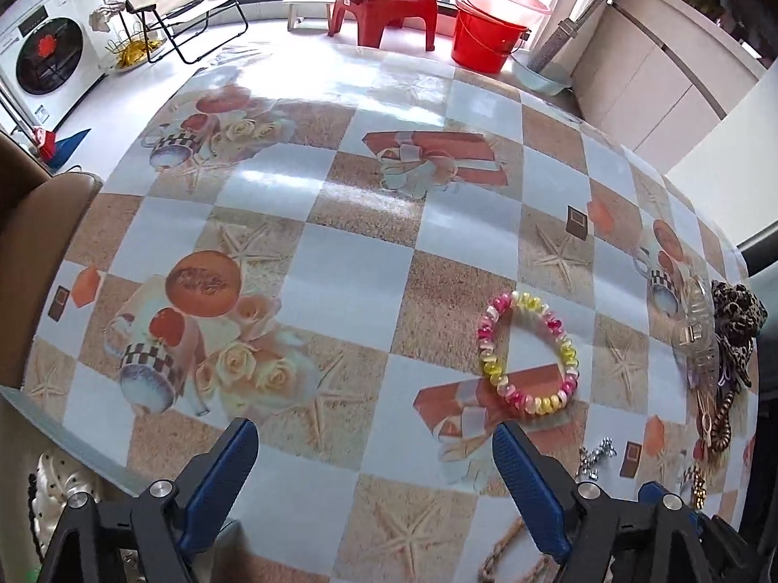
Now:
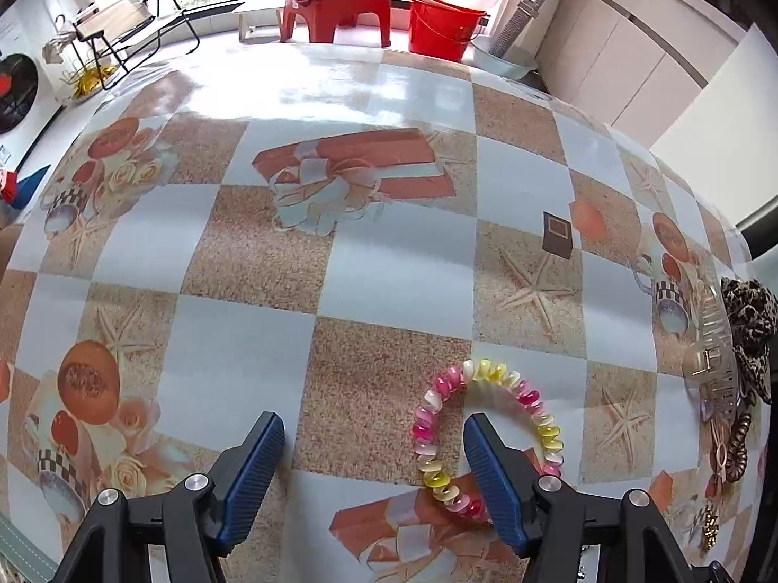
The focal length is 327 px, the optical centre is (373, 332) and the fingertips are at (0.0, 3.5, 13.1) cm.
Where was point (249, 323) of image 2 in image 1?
[363, 249]
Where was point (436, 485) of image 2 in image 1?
[492, 372]
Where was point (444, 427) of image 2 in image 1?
[497, 335]
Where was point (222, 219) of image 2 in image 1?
[339, 175]
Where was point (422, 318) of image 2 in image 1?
[485, 261]
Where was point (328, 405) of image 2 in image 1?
[420, 310]
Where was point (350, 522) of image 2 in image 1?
[429, 399]
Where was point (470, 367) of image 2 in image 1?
[516, 295]
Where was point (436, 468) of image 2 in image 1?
[493, 359]
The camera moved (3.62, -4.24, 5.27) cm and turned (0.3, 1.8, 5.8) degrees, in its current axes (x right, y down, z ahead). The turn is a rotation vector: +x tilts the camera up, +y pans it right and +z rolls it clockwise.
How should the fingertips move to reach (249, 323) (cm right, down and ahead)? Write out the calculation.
Match in image 1: (363, 249)
Lens distortion: small
Corrected for the turn = (363, 249) rotated by (-0.3, -1.8, -5.8) degrees = (344, 253)
Disparity in x = 344 − 249 = 95 px
Pixels from centre = 344 − 373 = -29 px
Depth = (focal length × move right − pixels from centre × move ahead) / disparity = (327 × 3.62 − (-29) × 5.27) / 95 = (1183.74 − (-152.83)) / 95 = 1336.57 / 95 = 14.1 cm
Right of the camera ≈ -5.6 cm
Down from the camera ≈ -0.4 cm
Offset = (right, down, depth) − fingertips = (-5.6, -0.4, 14.1) − (0.0, 3.5, 13.1) = (-5.6, -3.9, 1.0) cm
Would closing now pinch that exact spot? no
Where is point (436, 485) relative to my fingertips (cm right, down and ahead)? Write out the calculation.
Match in image 1: (492, 372)
Lens distortion: too large to triangulate
Depth ≈ 11.4 cm
Right of the camera ≈ 2.4 cm
Down from the camera ≈ 5.8 cm
Offset = (right, down, depth) − fingertips = (2.4, 5.8, 11.4) − (0.0, 3.5, 13.1) = (2.4, 2.3, -1.7) cm
Would closing now pinch that exact spot? no
